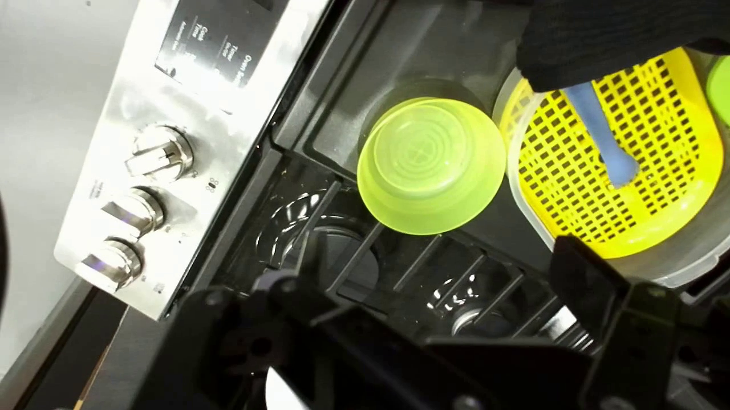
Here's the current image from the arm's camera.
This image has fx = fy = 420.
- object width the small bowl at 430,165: 4.6 in.
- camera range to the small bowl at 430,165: 14.6 in.
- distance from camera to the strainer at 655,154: 14.4 in.
